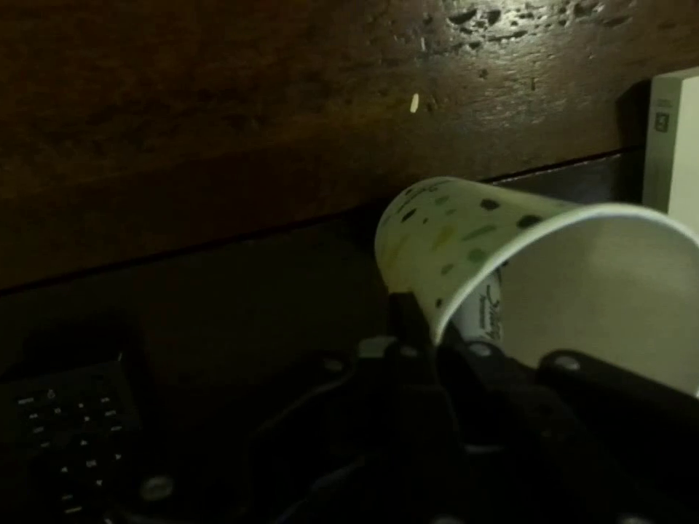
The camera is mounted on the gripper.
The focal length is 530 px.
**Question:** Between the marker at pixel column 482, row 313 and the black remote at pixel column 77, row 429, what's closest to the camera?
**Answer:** Should be the marker.

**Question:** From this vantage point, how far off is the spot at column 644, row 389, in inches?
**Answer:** I'd estimate 4.5in.

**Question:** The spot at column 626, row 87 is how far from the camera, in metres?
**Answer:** The camera is 0.280m from the spot at column 626, row 87.

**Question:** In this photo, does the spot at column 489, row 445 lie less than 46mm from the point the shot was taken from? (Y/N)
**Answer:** N

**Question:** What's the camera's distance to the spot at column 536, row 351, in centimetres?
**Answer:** 21.7cm or so.

